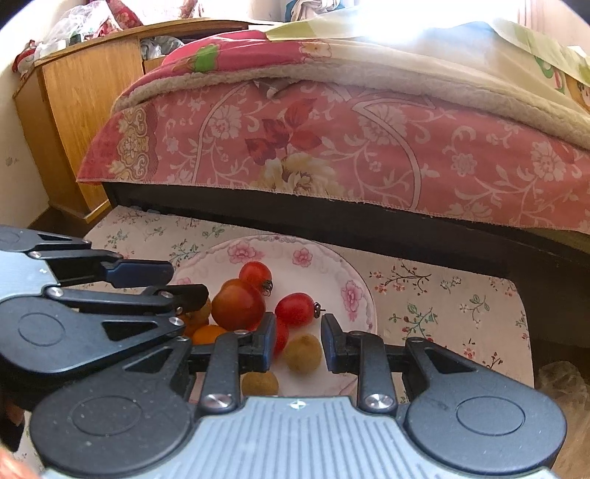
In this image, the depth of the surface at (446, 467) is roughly 3 cm.
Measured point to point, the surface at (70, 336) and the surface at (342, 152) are 24 cm apart.
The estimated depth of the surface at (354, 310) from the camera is 21 cm.
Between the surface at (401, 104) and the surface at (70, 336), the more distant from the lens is the surface at (401, 104).
